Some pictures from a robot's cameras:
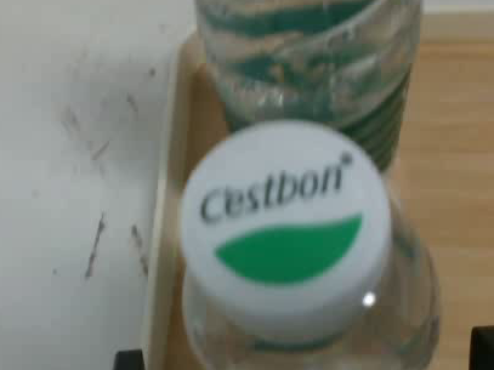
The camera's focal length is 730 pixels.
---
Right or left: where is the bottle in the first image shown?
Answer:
right
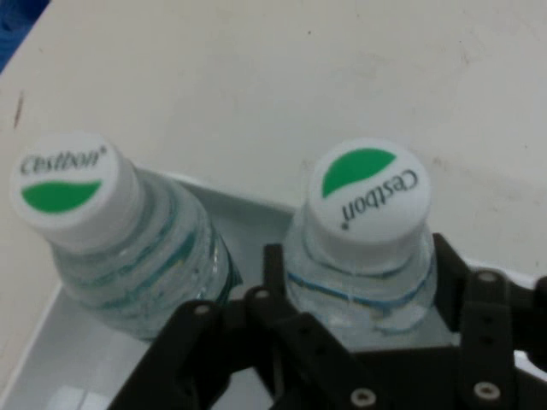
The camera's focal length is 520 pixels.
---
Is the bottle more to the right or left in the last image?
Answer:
left
